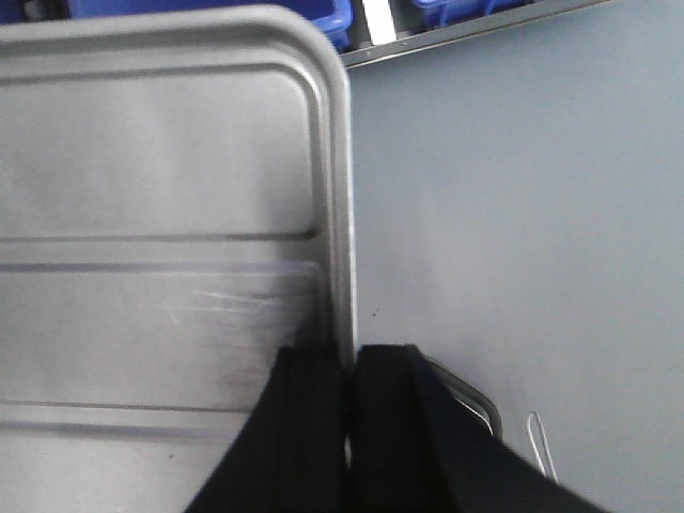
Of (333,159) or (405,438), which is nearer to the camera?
(405,438)

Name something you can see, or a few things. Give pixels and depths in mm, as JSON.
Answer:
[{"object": "tray", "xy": [160, 160], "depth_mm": 119}]

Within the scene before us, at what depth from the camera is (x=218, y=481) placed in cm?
6.9

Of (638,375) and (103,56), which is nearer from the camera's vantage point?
(103,56)

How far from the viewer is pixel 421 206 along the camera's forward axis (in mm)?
989

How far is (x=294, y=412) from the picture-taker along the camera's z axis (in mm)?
86

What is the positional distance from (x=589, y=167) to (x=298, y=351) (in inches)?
38.56

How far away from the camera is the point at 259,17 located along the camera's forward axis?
0.100m

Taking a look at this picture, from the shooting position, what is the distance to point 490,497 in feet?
0.203

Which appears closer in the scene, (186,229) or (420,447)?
(420,447)

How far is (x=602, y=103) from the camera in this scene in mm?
963

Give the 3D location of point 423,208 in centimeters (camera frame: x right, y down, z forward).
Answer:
(15.3, -5.6, 98.8)

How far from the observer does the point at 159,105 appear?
115 mm

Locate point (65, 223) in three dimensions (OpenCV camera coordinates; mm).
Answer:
(-69, -4, 134)

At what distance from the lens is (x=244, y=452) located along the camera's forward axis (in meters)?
0.076

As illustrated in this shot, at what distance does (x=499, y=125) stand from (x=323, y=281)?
3.041 feet

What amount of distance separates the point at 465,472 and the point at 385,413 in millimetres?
23

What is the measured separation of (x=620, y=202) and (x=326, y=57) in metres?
0.988
